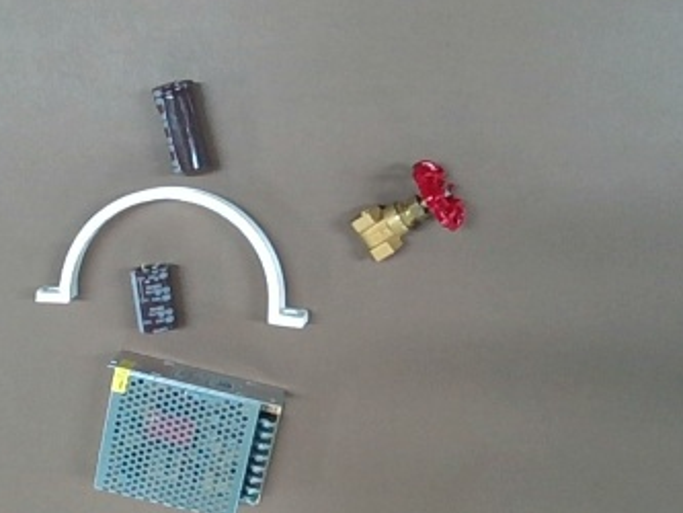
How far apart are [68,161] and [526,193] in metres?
0.331

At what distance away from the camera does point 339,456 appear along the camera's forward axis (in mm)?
612

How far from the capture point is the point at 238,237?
0.582 m

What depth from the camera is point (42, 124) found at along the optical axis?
56.4 cm

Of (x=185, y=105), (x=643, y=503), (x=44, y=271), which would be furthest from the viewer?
(x=643, y=503)

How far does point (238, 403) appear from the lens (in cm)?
56.7

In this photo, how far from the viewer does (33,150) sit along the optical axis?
0.567 m

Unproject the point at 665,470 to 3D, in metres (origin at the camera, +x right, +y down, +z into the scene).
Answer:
(0.244, 0.163, 0.618)

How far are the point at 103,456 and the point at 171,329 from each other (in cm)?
10.9

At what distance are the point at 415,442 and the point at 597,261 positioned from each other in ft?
0.620

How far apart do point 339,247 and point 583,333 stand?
190 mm

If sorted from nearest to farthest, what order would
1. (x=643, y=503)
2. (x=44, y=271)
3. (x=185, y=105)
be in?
1. (x=185, y=105)
2. (x=44, y=271)
3. (x=643, y=503)

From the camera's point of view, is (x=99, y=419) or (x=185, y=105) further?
(x=99, y=419)

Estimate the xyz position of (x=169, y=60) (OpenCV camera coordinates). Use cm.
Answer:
(-12.3, -13.8, 55.9)

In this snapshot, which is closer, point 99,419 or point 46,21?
point 46,21

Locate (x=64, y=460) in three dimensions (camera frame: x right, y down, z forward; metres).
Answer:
(-0.221, 0.163, 0.608)

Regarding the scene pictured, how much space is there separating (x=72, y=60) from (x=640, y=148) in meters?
0.404

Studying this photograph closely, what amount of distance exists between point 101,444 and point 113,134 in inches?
8.95

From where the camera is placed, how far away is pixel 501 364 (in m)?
0.602

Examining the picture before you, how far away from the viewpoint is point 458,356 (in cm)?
60.0

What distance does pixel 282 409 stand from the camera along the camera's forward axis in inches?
23.78

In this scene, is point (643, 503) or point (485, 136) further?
point (643, 503)

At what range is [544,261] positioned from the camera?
58.9cm
